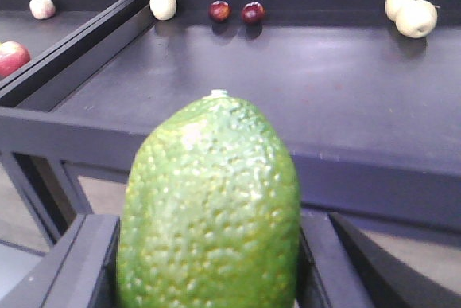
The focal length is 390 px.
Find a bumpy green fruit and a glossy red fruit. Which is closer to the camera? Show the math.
Bumpy green fruit: pixel (209, 245), depth ≈ 9.7 cm
Glossy red fruit: pixel (253, 11), depth ≈ 106.1 cm
Depths: 9.7 < 106.1
Answer: bumpy green fruit
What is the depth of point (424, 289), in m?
0.078
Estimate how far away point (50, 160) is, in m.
0.927
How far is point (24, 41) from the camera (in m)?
1.254
